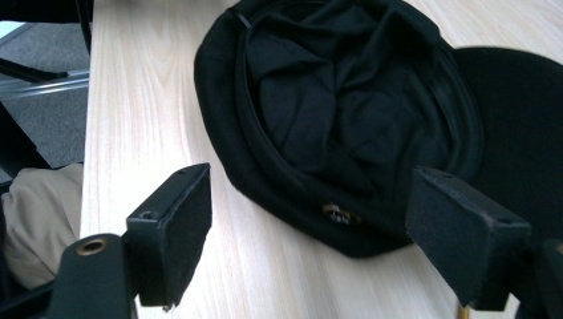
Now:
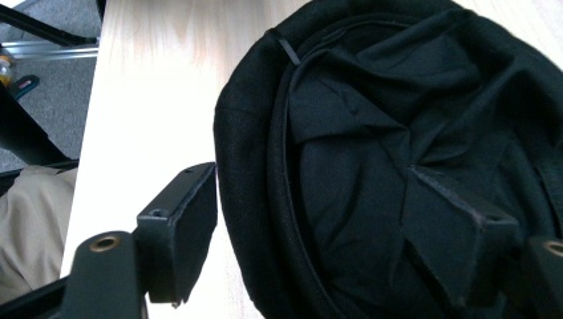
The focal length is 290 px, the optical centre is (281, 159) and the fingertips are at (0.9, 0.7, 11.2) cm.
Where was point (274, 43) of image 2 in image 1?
[232, 16]
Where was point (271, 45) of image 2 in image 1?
[230, 17]
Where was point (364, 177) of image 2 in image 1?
[303, 95]
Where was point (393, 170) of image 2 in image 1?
[324, 89]
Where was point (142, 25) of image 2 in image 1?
[126, 28]
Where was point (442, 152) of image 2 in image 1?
[358, 77]
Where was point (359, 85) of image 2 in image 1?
[295, 38]
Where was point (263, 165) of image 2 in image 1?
[232, 93]
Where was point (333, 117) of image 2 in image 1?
[278, 57]
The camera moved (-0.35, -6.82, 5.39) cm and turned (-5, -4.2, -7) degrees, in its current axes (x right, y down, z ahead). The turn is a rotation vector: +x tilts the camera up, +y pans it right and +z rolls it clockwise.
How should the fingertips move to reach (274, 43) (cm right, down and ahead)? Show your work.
Match in image 1: (232, 16)
Lens distortion: small
With the camera's turn undone = (232, 16) rotated by (5, 4.2, 7) degrees = (272, -20)
Shift in y = -20 - 43 = -63 px
Pixels from centre = -20 - 159 = -179 px
Depth = (focal length · move down - pixels from centre · move ahead) / shift = (290 · (-6.82) - (-179) · 5.39) / (-63) = (-1977.8 - (-964.81)) / (-63) = -1012.99 / (-63) = 16.1 cm
Right of the camera = (x - centre x) · depth / focal length = (274 - 281) · 16.1 / 290 = -0.4 cm
Down from the camera = (y - centre y) · depth / focal length = (43 - 159) · 16.1 / 290 = -6.4 cm
From the fingertips = (right, down, depth) - fingertips = (-0.4, -6.4, 16.1) - (0.9, 0.7, 11.2) = (-1.3, -7.1, 4.9) cm
Between the fingers? no
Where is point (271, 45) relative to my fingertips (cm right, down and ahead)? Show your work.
Match in image 1: (230, 17)
Lens distortion: small
With the camera's turn undone = (230, 17) rotated by (5, 4.2, 7) degrees = (270, -19)
Shift in y = -19 - 45 = -64 px
Pixels from centre = -19 - 159 = -178 px
Depth = (focal length · move down - pixels from centre · move ahead) / shift = (290 · (-6.82) - (-178) · 5.39) / (-64) = (-1977.8 - (-959.42)) / (-64) = -1018.38 / (-64) = 15.9 cm
Right of the camera = (x - centre x) · depth / focal length = (271 - 281) · 15.9 / 290 = -0.5 cm
Down from the camera = (y - centre y) · depth / focal length = (45 - 159) · 15.9 / 290 = -6.3 cm
From the fingertips = (right, down, depth) - fingertips = (-0.5, -6.3, 15.9) - (0.9, 0.7, 11.2) = (-1.4, -7.0, 4.7) cm
Between the fingers? no
